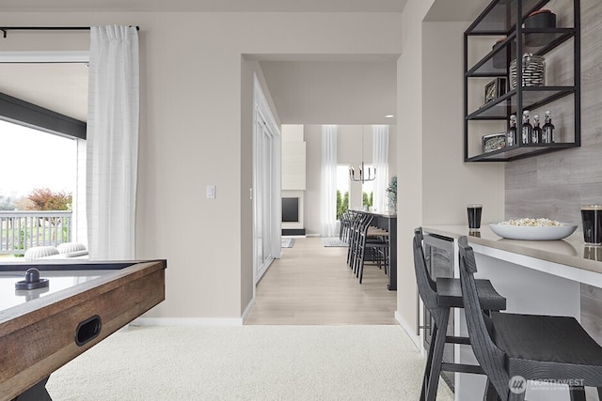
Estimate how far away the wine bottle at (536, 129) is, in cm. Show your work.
Endpoints: (536, 114), (536, 143)
Physical size: about 15.2 cm
Size in the image = 143 - 114 = 29 px
Focal length: about 410 px
Depth = focal length * physical size / size in the image = 410 * 15.2 / 29 = 214.9 cm
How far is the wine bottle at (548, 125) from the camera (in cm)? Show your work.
Endpoints: (548, 110), (547, 143)
Physical size: about 16.9 cm
Size in the image = sqrt((548 - 547)^2 + (143 - 110)^2) = 33 px
Depth = focal length * physical size / size in the image = 410 * 16.9 / 33 = 210.0 cm
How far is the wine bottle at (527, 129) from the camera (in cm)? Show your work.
Endpoints: (527, 110), (527, 144)
Physical size: about 17.9 cm
Size in the image = 144 - 110 = 34 px
Depth = focal length * physical size / size in the image = 410 * 17.9 / 34 = 215.9 cm
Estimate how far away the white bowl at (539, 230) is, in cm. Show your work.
Endpoints: (490, 229), (576, 229)
Physical size: about 32.4 cm
Size in the image = 576 - 490 = 86 px
Depth = focal length * physical size / size in the image = 410 * 32.4 / 86 = 154.5 cm
